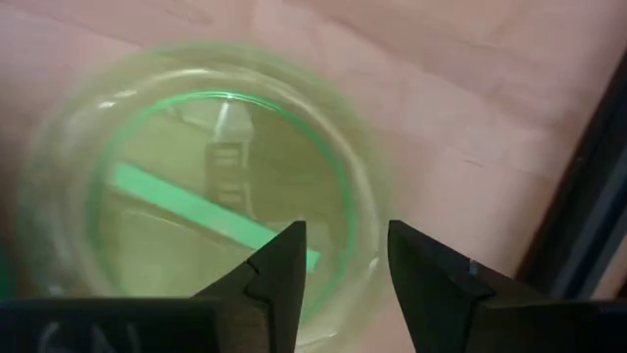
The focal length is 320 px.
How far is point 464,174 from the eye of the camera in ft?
0.490

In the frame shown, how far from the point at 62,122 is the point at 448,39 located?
6.72 inches

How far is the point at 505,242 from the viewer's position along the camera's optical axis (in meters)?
0.158

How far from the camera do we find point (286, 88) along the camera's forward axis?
0.448 feet

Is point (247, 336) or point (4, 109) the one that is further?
point (4, 109)

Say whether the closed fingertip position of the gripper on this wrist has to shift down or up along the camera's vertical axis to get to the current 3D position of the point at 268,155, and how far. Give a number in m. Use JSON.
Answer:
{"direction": "up", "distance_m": 0.029}

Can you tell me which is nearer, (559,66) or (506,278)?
(506,278)

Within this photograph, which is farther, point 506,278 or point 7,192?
point 7,192

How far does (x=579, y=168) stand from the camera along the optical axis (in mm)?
147

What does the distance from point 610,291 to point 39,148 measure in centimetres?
27.7

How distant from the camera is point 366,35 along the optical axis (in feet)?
0.440

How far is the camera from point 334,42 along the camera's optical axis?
134 millimetres

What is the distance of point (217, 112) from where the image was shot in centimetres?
13.7

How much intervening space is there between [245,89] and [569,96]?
14.5cm

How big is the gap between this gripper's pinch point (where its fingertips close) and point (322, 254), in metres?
0.048

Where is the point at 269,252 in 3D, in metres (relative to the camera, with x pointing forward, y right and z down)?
(0.079, -0.011, 0.018)

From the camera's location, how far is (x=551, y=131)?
0.145 metres

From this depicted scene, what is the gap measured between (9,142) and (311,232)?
0.456ft

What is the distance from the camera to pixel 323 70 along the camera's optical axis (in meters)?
0.136

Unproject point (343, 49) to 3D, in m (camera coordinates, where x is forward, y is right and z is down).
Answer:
(0.135, 0.012, -0.055)

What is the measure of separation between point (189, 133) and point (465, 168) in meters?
0.127

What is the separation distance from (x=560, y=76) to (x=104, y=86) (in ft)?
0.654

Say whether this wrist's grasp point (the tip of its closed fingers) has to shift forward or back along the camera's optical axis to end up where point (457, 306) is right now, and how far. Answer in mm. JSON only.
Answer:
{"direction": "back", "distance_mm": 46}

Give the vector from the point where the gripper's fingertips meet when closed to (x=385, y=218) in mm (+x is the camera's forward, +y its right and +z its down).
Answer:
(43, 24, 1)

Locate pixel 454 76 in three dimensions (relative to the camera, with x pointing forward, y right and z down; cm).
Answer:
(13.9, 6.2, -4.5)
